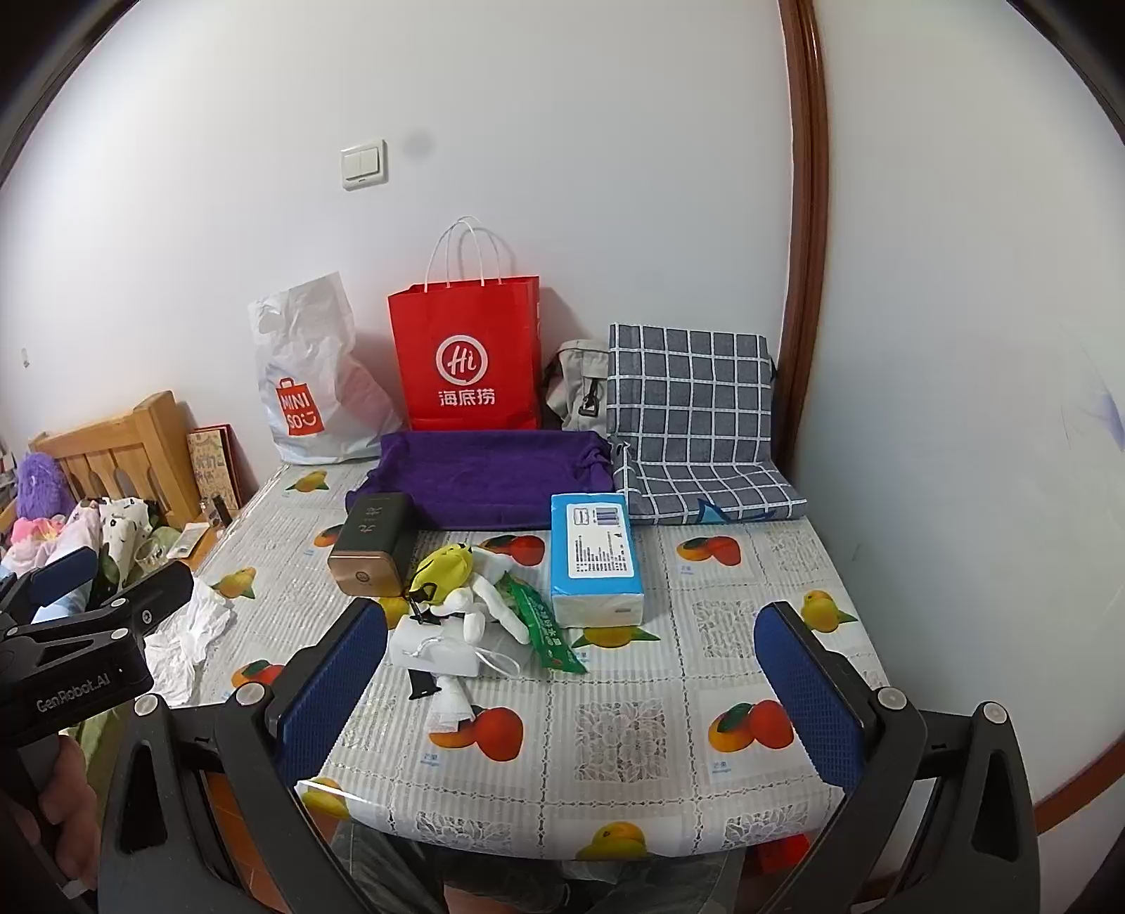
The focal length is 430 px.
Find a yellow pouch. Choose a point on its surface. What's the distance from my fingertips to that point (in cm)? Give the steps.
Where the fingertips would meet: pixel (575, 597), depth ≈ 12.9 cm
Yellow pouch: pixel (442, 566), depth ≈ 37.7 cm
Ahead = object depth - fingertip depth = 37.7 - 12.9 = 24.8 cm
Right of the fingertips ≈ -11.8 cm
Down from the fingertips ≈ 4.3 cm
Straight-line distance = √(ahead² + right² + down²) = √(24.8² + (-11.8)² + 4.3²) = 27.8 cm
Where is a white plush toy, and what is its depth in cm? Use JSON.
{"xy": [478, 604], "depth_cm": 37.7}
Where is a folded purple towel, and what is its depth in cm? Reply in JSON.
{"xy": [491, 479], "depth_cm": 64.9}
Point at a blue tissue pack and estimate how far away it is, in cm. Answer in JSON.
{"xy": [596, 555], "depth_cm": 43.8}
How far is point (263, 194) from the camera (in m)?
0.559
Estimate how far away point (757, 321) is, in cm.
75.2
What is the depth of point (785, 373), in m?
0.768
